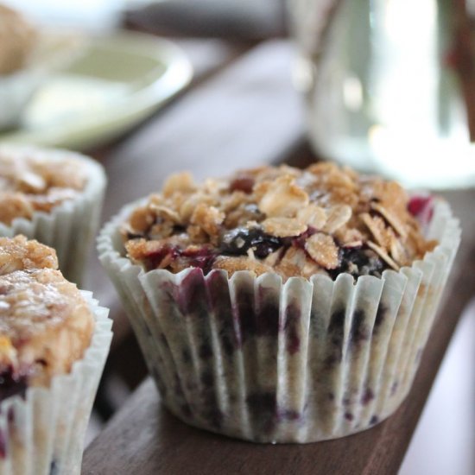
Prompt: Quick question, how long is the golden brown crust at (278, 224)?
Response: 6 cm.

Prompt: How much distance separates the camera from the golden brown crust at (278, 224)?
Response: 26 cm.

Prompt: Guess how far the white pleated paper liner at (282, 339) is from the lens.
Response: 25 cm.

